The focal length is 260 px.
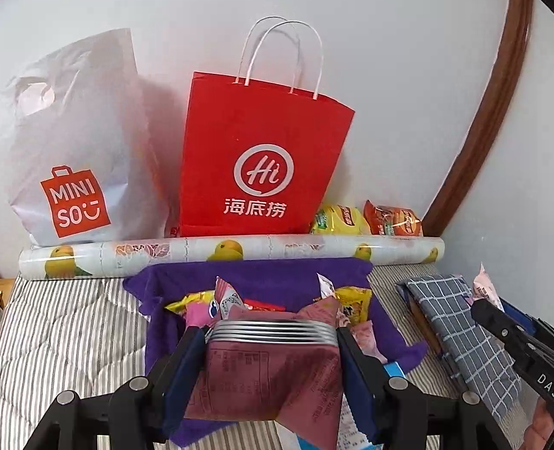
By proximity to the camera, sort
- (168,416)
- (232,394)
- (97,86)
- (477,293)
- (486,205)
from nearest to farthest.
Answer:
(168,416) < (232,394) < (477,293) < (97,86) < (486,205)

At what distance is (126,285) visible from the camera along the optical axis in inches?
12.71

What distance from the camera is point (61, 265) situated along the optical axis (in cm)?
27.1

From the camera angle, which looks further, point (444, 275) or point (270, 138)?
point (444, 275)

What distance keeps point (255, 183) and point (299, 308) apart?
0.629 feet

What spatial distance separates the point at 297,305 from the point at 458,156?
630 mm

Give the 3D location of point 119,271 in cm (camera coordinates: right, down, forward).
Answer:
(-21.7, 5.8, 31.3)

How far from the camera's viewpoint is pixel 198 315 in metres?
0.252

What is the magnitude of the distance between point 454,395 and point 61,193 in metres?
0.659

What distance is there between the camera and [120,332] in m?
0.267

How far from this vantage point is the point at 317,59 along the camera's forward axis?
38.8cm

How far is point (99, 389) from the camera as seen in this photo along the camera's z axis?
20.0cm

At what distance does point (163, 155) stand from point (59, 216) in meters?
0.202

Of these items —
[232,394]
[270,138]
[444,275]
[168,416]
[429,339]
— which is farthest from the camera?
[444,275]

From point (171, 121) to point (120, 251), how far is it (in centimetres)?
22.2

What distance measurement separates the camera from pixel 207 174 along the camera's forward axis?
1.149ft

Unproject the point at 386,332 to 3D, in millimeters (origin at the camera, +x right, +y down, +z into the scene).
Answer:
(162, 152, 338)

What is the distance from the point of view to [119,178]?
0.281 meters

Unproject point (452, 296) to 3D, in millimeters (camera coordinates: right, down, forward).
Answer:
(379, 136, 459)

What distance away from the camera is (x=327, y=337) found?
0.100 meters

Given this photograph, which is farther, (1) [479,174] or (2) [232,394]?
(1) [479,174]

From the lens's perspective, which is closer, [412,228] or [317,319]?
[317,319]

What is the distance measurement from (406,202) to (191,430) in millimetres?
706
